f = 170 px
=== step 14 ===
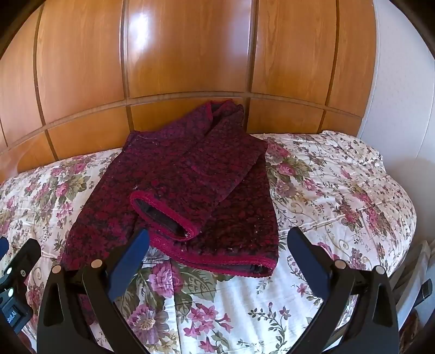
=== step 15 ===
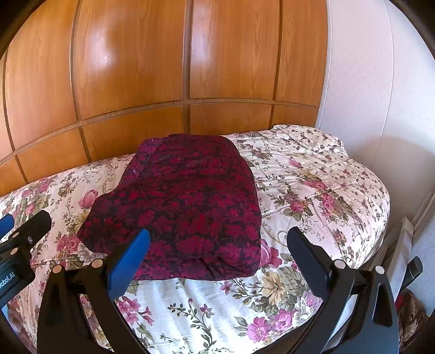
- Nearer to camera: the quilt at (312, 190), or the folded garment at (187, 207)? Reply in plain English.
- In the depth comparison of the quilt at (312, 190) and the folded garment at (187, 207), the closer one is the folded garment.
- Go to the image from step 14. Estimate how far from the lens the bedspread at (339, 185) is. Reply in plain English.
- The range from the camera to the bedspread at (339, 185) is 40.9 cm.
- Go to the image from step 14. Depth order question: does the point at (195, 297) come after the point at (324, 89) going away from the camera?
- Nope.
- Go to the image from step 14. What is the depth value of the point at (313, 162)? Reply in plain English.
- Along the camera's viewing axis, the point at (313, 162) is 48.7 cm out.
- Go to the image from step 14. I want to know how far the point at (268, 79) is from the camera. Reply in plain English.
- From where the picture was taken, the point at (268, 79) is about 48.9 cm away.
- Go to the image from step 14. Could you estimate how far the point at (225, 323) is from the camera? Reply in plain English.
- The point at (225, 323) has a depth from the camera of 16.8 cm.
